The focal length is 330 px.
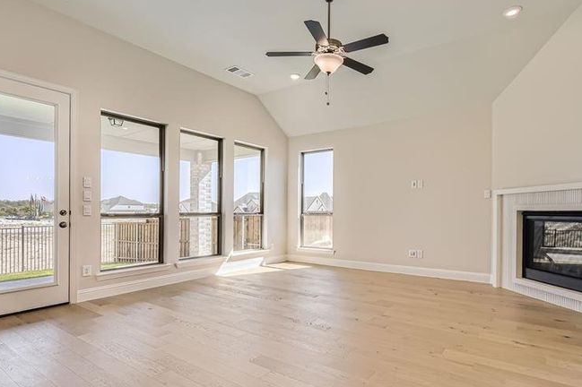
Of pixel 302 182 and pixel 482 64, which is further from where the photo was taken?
pixel 302 182

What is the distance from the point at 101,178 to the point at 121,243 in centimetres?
90

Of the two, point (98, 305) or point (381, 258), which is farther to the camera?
point (381, 258)

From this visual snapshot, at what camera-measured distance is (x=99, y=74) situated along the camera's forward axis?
4413mm

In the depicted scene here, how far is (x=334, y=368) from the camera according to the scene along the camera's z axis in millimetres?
2168

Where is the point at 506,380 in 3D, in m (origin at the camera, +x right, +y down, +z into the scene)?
(1.38, 1.20, 1.90)

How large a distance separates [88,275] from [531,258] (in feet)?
18.2

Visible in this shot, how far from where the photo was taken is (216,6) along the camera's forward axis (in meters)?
3.73

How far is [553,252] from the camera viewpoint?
3572 mm

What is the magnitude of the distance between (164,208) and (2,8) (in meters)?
2.67

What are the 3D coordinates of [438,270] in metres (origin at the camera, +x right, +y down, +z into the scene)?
(2.39, 1.26, 5.01)

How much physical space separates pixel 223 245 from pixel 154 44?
317 cm

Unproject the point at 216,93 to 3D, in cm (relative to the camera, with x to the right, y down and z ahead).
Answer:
(-120, -165, 574)

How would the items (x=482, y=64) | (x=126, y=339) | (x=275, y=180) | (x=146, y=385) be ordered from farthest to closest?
(x=275, y=180) → (x=482, y=64) → (x=126, y=339) → (x=146, y=385)

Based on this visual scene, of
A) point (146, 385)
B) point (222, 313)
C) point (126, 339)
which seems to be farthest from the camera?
point (222, 313)

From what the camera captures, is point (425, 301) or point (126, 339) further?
point (425, 301)

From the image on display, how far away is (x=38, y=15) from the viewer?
12.9 feet

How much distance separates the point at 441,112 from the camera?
512 centimetres

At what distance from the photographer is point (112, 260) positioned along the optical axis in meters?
4.51

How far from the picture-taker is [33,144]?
3877mm

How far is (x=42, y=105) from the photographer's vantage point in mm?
3957

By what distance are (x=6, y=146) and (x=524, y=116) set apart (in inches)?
234

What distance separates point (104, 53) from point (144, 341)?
3.59m
